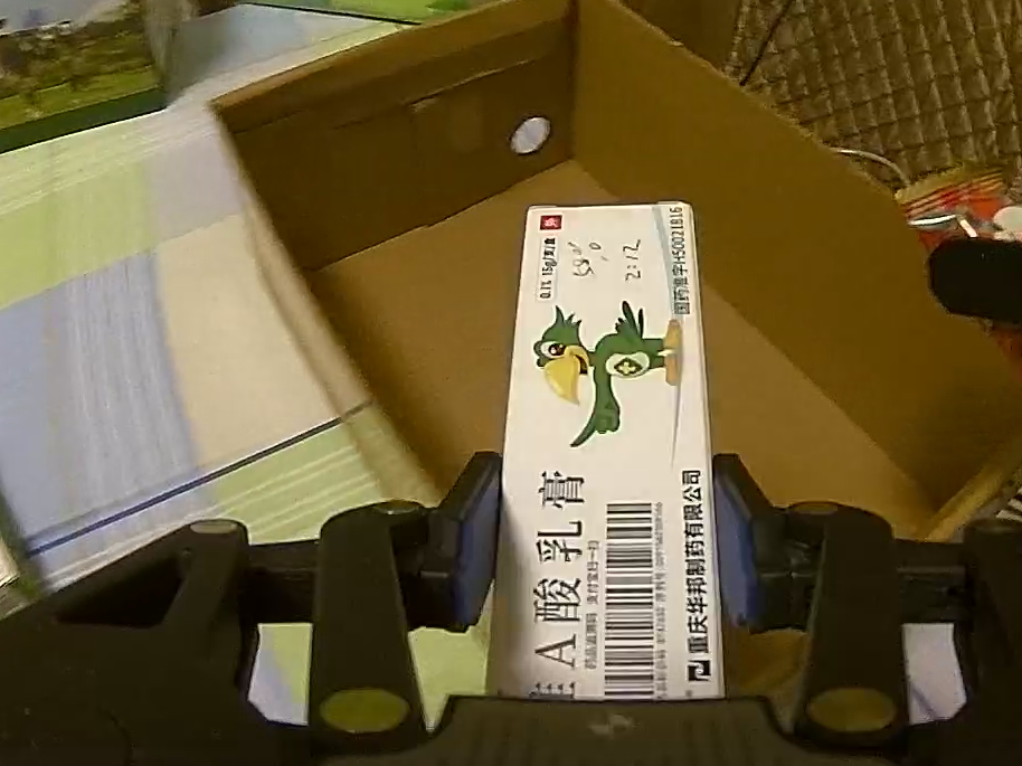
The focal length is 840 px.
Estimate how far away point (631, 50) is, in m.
0.428
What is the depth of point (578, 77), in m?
0.482
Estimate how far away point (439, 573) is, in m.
0.101
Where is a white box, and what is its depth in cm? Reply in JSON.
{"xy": [604, 560], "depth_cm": 12.9}
